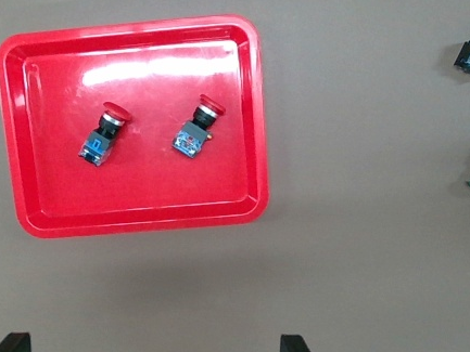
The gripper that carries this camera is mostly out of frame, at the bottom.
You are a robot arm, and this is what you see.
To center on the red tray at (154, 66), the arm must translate left.
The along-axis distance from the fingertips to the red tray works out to 40.0 centimetres.
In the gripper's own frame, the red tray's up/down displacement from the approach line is 18.2 centimetres up.
